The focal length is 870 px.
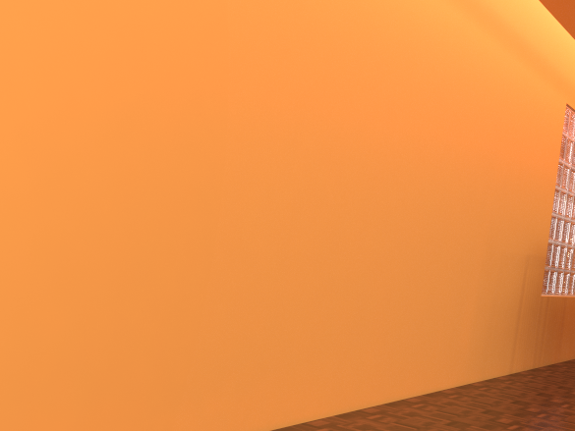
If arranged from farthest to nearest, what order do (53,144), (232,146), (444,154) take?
(444,154)
(232,146)
(53,144)

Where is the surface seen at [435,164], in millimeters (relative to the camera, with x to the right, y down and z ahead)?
(654, -225, 3821)

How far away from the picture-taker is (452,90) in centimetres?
389

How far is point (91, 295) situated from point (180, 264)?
331 millimetres

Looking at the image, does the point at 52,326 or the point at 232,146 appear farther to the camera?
the point at 232,146

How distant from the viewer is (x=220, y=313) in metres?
2.58

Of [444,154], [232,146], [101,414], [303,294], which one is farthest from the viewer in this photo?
[444,154]

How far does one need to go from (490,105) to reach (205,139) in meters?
2.29

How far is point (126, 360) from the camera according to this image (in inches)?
88.6

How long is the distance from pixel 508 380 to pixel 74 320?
10.9 feet

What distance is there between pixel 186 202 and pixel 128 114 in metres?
0.33

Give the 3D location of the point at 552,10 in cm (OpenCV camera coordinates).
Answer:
(110, -85, 357)

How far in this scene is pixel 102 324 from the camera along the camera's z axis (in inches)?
85.3

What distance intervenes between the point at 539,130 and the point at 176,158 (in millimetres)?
3272

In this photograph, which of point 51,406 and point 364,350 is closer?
point 51,406

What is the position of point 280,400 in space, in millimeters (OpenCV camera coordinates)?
(-23, 620, 2914)

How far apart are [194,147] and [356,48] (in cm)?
96

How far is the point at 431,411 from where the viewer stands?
11.7ft

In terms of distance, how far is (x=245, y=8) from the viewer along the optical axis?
2.53m

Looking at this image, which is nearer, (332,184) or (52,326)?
(52,326)

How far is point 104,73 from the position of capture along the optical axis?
2088 millimetres

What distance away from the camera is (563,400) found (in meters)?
4.35

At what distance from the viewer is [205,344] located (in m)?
2.53
